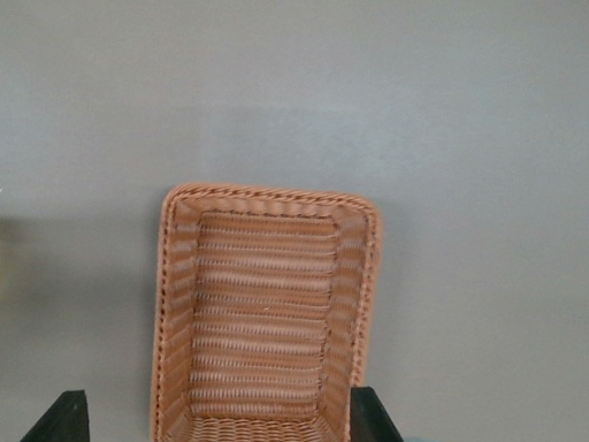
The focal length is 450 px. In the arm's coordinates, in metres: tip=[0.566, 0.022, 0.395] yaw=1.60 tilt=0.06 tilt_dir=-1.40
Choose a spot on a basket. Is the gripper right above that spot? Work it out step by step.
Basket: pixel (267, 269)
Going straight down, the gripper lands at: (254, 243)
Error right in the image ≈ 0.015 m
Error up in the image ≈ -0.033 m
Image right, in the arm's axes = (cos(yaw), sin(yaw)) = (cos(1.60), sin(1.60)) = (-0.029, 1.000)
Image up, in the arm's axes = (-sin(yaw), cos(yaw)) = (-1.000, -0.029)
Move = error right × image right + error up × image up = 0.015 × (-0.029, 1.000) + (-0.033) × (-1.000, -0.029) = (0.033, 0.016) m
Target = tip + move = (0.566, 0.022) + (0.033, 0.016) = (0.599, 0.038) m
Length of the move = √(0.033² + 0.016²) = 0.037 m
Lined up (within 0.02 m)? 0.037 ≥ 0.02, so no
